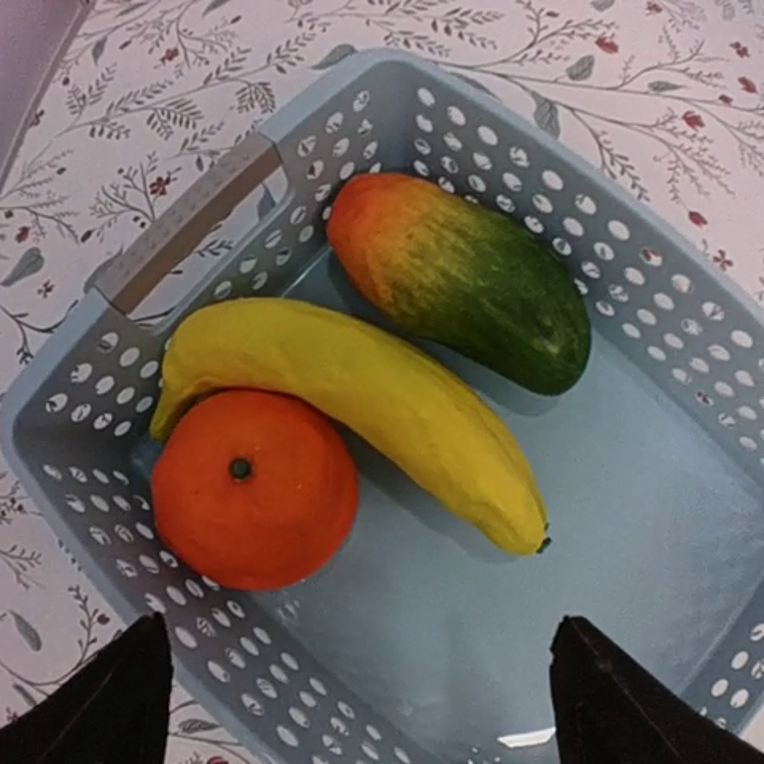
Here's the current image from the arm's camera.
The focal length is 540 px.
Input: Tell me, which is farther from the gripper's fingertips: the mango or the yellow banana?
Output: The mango.
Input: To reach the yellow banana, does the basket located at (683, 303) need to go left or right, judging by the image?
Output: Left.
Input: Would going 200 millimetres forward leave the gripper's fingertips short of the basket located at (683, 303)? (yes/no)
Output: No.
